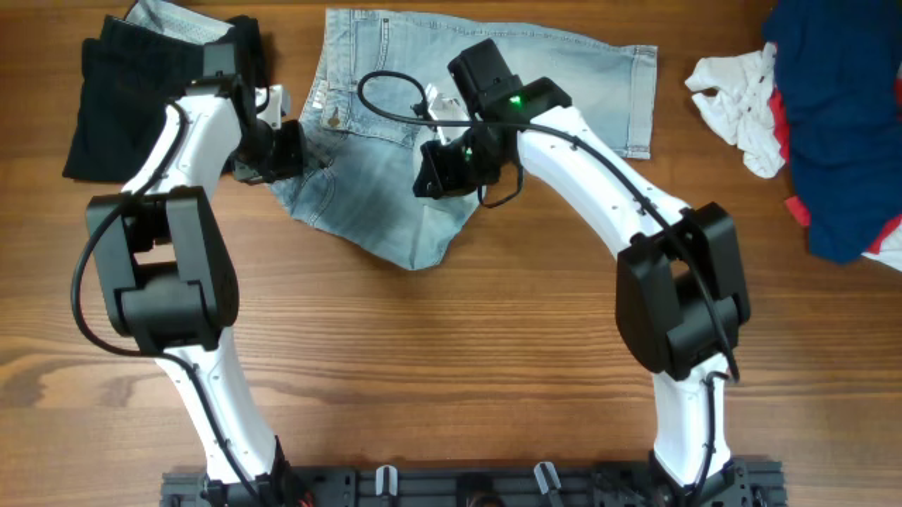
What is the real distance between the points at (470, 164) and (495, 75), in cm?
10.9
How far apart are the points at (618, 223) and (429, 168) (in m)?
0.355
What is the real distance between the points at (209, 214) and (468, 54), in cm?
32.3
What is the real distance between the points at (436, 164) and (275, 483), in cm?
39.6
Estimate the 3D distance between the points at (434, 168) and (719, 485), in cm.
46.6
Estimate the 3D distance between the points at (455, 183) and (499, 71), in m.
0.146
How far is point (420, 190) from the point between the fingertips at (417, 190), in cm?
1.3
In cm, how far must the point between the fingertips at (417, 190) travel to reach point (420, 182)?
2.0
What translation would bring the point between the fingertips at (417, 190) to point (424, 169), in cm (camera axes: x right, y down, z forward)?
1.1, -2.4, -3.7
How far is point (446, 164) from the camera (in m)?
0.771
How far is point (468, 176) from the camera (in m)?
0.769
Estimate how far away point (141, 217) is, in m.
0.540
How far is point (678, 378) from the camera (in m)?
0.541
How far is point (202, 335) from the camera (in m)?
0.546
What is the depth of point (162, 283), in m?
0.532
